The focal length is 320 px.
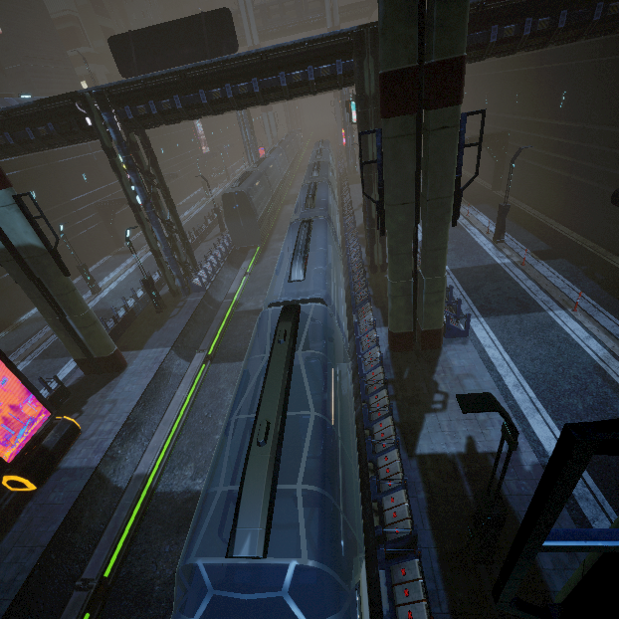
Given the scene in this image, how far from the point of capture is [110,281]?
2692cm

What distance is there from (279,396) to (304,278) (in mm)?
5404

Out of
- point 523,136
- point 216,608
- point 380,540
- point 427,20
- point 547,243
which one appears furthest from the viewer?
point 523,136

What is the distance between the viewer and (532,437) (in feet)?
33.2

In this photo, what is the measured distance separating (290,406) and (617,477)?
30.2 feet

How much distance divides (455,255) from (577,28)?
11257mm

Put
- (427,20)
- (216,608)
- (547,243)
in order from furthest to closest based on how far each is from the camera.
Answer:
(547,243)
(427,20)
(216,608)

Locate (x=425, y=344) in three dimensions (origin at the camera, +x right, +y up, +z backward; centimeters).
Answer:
(499, -152, -1379)

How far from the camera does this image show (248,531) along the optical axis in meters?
4.56

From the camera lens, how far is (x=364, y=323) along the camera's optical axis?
15.6m

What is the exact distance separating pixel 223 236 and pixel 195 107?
13305mm

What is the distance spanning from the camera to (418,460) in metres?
10.1

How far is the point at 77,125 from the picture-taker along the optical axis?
54.2 ft

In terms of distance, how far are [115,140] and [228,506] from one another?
18.8 metres

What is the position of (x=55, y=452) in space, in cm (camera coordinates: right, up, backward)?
(-974, -546, -1207)

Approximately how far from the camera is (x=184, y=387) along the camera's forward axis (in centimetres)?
1513

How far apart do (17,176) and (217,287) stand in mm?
18117

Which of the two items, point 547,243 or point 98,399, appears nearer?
point 98,399

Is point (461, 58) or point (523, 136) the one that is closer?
point (461, 58)

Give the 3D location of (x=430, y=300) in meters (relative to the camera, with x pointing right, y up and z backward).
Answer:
(4.74, 0.37, -12.57)

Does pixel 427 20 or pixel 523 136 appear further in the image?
pixel 523 136

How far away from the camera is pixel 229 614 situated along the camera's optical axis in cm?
621

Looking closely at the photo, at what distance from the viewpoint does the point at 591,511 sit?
8.29 m
